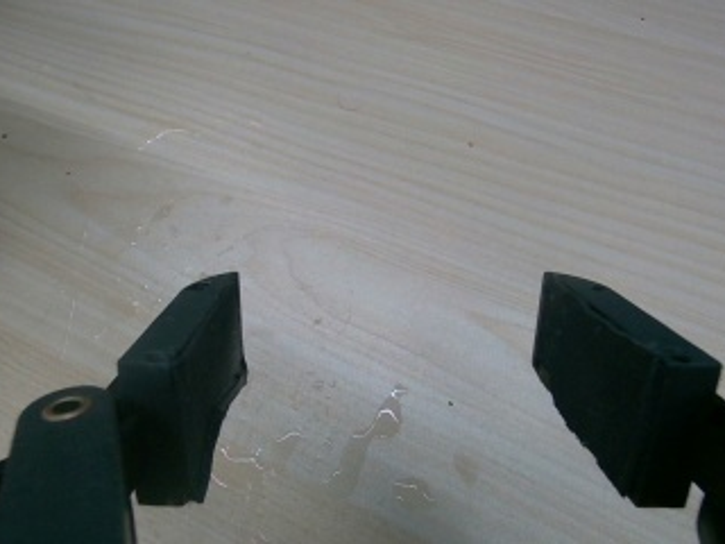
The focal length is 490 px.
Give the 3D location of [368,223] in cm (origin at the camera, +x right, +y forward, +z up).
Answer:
(0.2, 18.5, 1.8)

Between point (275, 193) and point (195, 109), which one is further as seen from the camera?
point (195, 109)

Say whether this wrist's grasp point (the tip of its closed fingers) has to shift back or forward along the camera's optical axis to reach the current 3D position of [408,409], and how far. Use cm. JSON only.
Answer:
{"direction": "forward", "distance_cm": 3.1}

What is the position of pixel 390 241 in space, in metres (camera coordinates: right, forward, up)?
(0.010, 0.180, 0.011)

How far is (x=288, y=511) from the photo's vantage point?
0.412 feet

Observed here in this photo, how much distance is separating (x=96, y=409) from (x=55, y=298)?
0.383 feet

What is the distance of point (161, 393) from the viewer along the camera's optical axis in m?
0.07

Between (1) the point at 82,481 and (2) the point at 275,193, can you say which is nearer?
(1) the point at 82,481

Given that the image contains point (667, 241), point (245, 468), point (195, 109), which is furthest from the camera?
point (195, 109)

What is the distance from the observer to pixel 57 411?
0.06 meters

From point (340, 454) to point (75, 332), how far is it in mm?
91

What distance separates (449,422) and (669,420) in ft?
0.26

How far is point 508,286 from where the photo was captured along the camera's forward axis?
6.78 inches

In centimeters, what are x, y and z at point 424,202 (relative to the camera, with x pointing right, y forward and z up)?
(2.4, 19.3, 2.7)

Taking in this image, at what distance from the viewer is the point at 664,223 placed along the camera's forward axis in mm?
196

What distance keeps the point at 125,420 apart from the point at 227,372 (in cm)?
2.4

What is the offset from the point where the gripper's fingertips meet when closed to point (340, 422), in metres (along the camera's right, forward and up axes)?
(-0.011, 0.028, -0.034)

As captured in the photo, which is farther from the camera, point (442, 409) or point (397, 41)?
point (397, 41)

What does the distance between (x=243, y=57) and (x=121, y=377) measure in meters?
0.22

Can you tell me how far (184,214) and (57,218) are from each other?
4.6 centimetres

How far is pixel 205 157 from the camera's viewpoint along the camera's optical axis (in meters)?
0.20

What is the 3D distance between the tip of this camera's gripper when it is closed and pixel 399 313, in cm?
5.1

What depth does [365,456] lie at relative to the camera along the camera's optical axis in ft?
0.44

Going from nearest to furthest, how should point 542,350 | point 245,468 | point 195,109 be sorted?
point 542,350 → point 245,468 → point 195,109

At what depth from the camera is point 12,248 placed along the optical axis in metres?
0.17

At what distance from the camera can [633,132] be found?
0.752ft

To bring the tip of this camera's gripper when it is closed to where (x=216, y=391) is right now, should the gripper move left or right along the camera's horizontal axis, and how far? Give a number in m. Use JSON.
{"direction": "left", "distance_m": 0.029}
